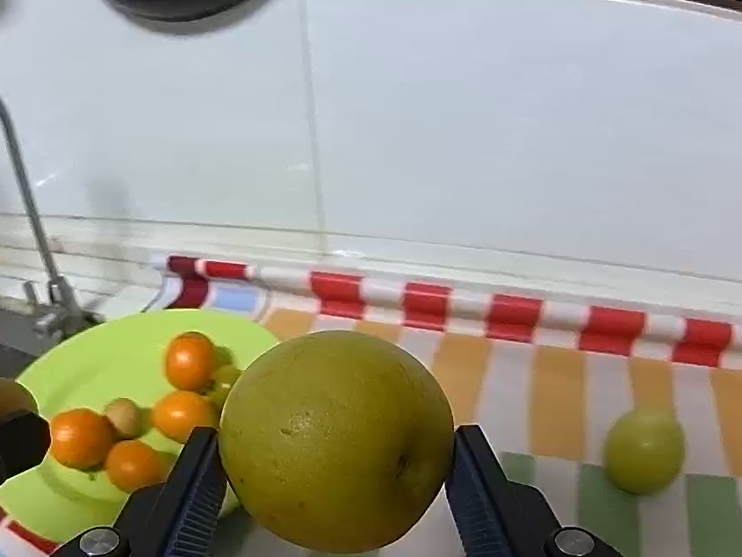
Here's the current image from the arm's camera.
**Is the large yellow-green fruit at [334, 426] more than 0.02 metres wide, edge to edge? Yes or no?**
Yes.

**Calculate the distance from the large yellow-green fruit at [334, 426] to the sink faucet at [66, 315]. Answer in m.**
0.419

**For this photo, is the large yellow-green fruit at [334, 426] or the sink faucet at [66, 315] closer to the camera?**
large yellow-green fruit

